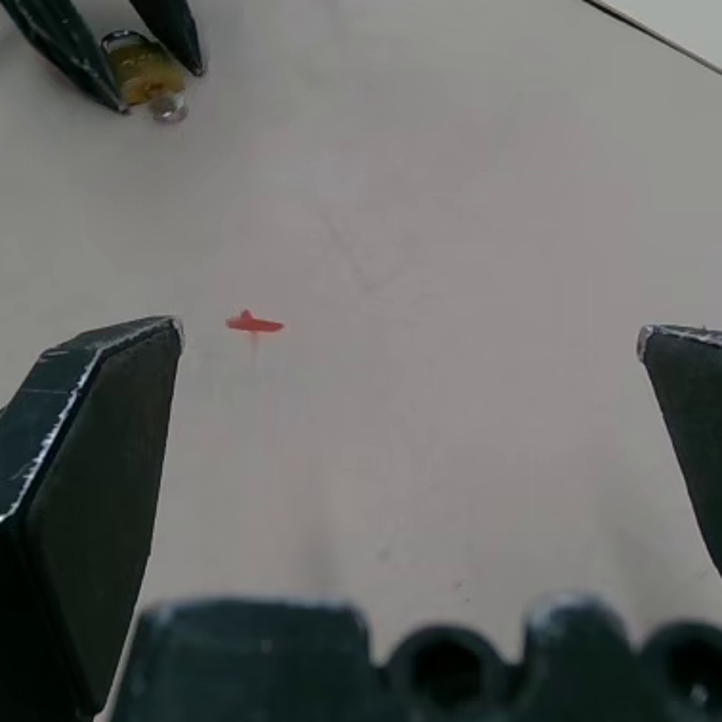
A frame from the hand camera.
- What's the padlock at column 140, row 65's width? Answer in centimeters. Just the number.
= 2.5
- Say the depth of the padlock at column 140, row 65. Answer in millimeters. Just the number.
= 282
